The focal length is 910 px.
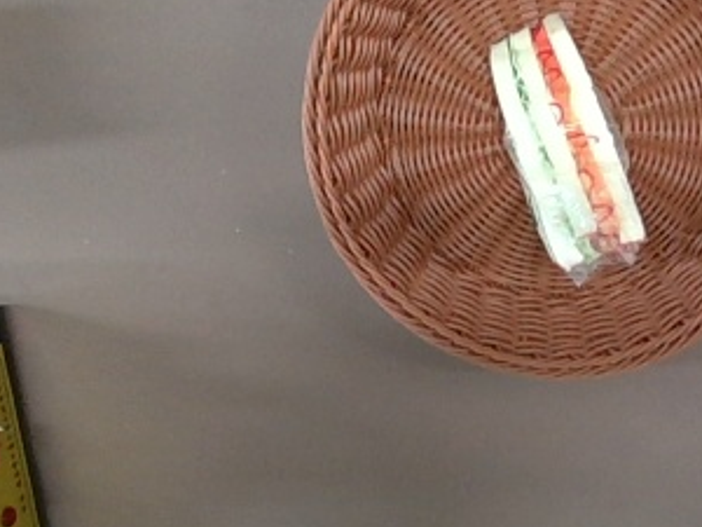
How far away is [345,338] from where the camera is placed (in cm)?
62.0

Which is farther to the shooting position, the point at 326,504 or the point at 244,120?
the point at 326,504

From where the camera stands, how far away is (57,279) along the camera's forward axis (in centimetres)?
65.4

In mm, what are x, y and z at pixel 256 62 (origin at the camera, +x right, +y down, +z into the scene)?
(-55, -123, 581)

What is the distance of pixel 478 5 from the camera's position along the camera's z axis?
0.529 metres

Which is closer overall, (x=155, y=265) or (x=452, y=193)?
(x=452, y=193)

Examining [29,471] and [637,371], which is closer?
[637,371]

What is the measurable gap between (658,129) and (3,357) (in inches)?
18.07

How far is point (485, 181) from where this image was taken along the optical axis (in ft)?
1.823

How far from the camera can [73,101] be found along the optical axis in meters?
0.615

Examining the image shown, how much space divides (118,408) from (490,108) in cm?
33.9

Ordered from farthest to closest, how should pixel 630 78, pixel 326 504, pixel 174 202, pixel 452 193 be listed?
pixel 326 504 → pixel 174 202 → pixel 452 193 → pixel 630 78

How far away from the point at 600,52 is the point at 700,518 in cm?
32.9

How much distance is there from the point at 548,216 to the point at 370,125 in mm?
150

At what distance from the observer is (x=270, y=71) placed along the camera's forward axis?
581 millimetres

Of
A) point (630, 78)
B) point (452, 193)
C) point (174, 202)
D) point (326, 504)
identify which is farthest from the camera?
point (326, 504)

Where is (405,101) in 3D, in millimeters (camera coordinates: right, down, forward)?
(35, -97, 555)

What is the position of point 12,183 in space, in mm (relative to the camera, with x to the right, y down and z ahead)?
(-215, -51, 640)

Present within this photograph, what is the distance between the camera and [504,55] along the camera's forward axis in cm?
50.3

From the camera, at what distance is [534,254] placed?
1.849 ft

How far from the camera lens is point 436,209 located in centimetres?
57.1

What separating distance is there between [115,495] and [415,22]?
1.323 ft

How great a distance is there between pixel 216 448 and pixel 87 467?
0.098 metres
